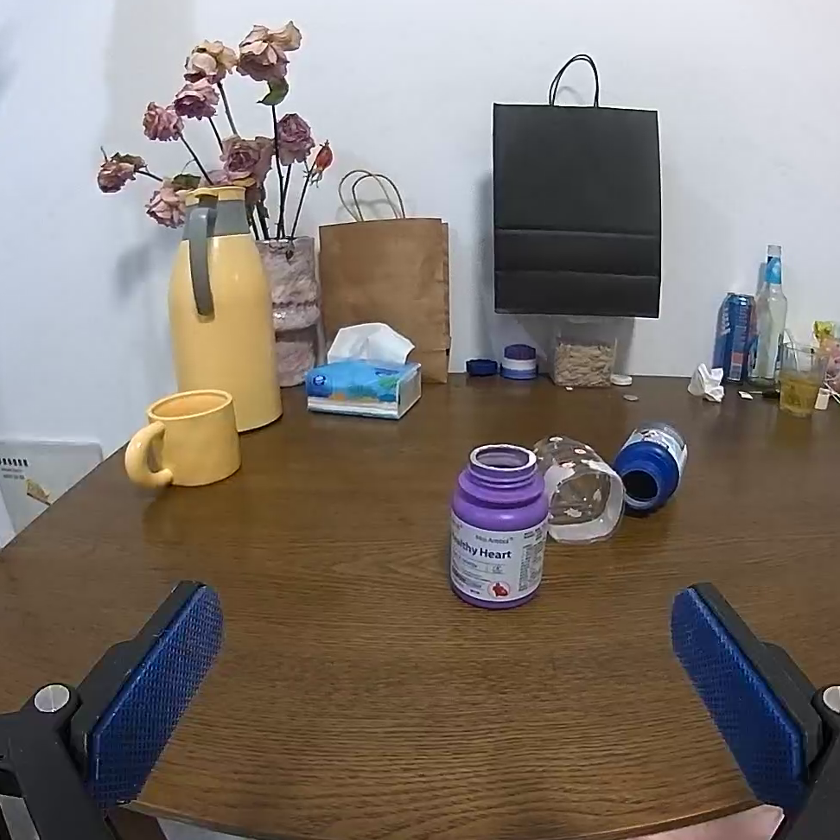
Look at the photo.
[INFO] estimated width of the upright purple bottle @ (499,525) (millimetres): 60
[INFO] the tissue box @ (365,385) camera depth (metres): 0.67
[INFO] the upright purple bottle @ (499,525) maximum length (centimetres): 11
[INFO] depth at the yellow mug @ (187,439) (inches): 19
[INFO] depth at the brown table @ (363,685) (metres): 0.28
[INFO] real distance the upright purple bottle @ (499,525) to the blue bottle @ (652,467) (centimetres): 19
